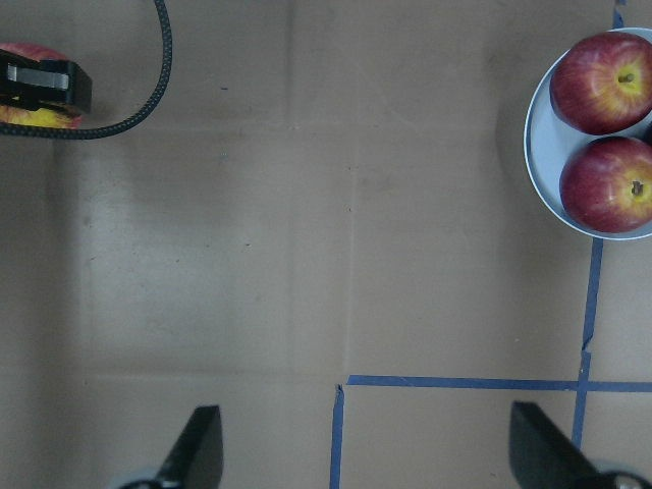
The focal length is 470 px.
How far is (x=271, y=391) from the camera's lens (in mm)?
456

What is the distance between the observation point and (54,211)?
0.43 meters

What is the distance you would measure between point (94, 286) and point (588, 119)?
45.4 cm

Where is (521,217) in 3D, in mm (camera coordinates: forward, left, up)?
(439, -176, 22)

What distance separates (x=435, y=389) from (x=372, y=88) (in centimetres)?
29.1

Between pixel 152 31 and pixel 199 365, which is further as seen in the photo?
pixel 199 365

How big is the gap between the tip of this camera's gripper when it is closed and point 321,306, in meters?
0.29

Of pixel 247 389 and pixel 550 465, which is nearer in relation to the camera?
pixel 550 465

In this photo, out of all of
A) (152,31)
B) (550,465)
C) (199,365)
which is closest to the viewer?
(550,465)

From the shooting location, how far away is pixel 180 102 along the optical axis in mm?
422

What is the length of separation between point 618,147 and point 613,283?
0.14 m

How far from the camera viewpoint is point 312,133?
427 millimetres

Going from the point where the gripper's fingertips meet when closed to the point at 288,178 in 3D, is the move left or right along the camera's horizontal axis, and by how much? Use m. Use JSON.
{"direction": "left", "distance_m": 0.051}

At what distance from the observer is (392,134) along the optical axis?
1.406 ft

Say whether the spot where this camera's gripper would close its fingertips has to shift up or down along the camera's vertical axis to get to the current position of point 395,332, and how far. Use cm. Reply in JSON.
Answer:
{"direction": "down", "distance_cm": 2.7}

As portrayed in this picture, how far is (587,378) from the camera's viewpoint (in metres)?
0.46

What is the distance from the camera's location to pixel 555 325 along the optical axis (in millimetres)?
452

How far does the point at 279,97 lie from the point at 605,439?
460mm

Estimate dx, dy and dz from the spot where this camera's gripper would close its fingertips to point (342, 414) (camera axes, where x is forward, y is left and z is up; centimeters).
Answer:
(30.0, 0.1, -10.9)

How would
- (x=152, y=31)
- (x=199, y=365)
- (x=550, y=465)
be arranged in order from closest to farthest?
(x=550, y=465) < (x=152, y=31) < (x=199, y=365)

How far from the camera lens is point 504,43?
1.379ft

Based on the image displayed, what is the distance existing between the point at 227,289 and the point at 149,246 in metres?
0.08

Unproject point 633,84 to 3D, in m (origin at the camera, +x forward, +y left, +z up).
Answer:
(0.356, -0.229, 0.120)

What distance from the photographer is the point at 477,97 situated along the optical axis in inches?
16.75

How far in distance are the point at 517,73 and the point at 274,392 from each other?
37.3cm

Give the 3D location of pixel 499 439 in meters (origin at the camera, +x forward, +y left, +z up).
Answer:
(0.465, -0.166, -0.196)
